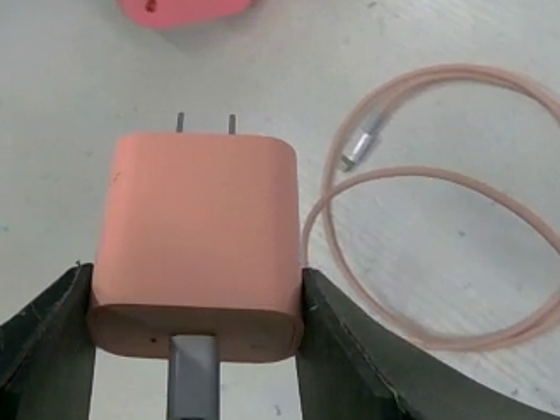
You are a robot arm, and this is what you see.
What's the distance to the spot at (376, 316) from the camera position (m)? A rough figure will do.
Answer: I'd estimate 0.31 m.
Taking depth into account, what's the distance between the spot at (231, 224) and the spot at (376, 316) (m)? A rough figure will do.
Answer: Around 0.19 m.
Can you tell how far the spot at (381, 110) is from the camera (m)? A rough figure will do.
Answer: The spot at (381, 110) sits about 0.30 m away.
Check which of the spot at (17, 57) and the spot at (345, 289) is farther from the camera.
Answer: the spot at (17, 57)
Next: depth of the spot at (557, 209) minus depth of the spot at (279, 359). Report lengths in m. A rough figure will do.
Answer: That's about 0.13 m.
What's the camera's distance to the spot at (231, 224) (m)? A rough figure will do.
Answer: The camera is 0.13 m from the spot at (231, 224).
dist the spot at (17, 57) to the spot at (345, 289) (m)? A rough figure will do.
Answer: My estimate is 0.25 m.
